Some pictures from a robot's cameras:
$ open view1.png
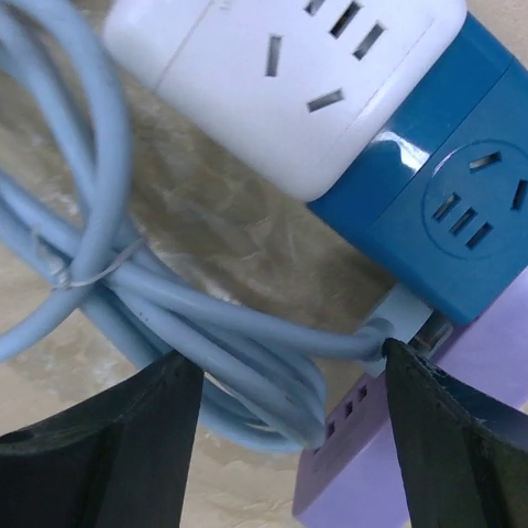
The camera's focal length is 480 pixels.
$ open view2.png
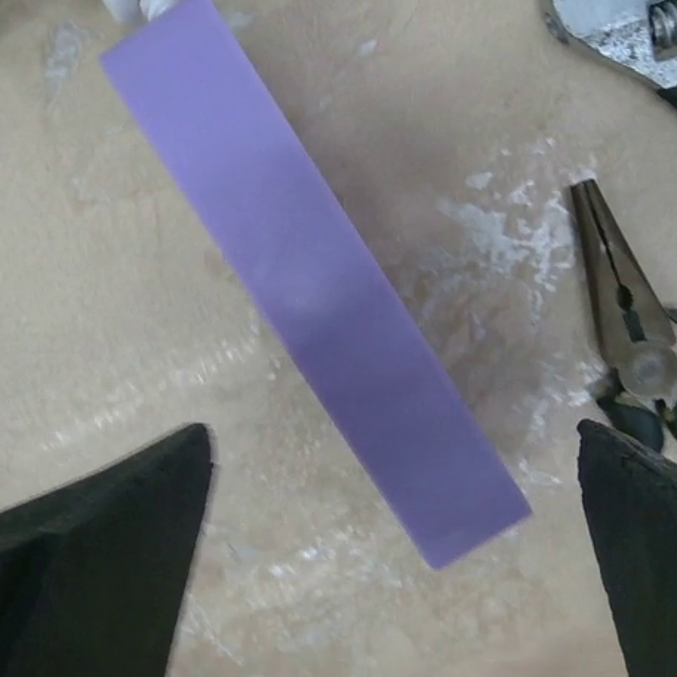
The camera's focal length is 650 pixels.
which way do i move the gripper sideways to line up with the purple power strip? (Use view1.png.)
right
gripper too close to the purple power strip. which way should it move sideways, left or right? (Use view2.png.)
right
